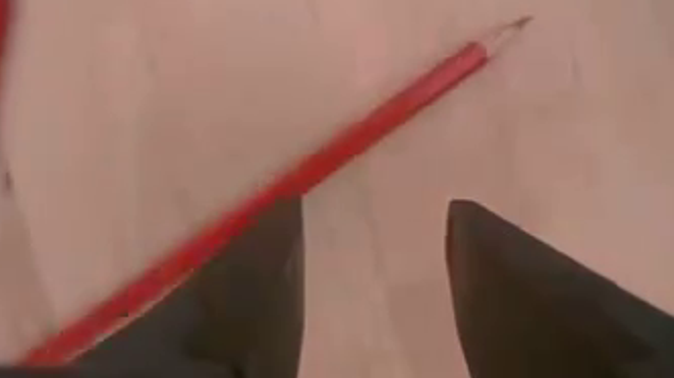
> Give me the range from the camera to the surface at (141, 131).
19 cm, roughly.
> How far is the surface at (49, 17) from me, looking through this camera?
The surface at (49, 17) sits about 18 cm away.
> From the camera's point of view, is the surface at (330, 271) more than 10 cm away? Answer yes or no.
Yes
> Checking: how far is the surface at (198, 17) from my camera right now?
18 cm.
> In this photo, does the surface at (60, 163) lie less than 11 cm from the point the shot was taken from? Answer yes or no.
No
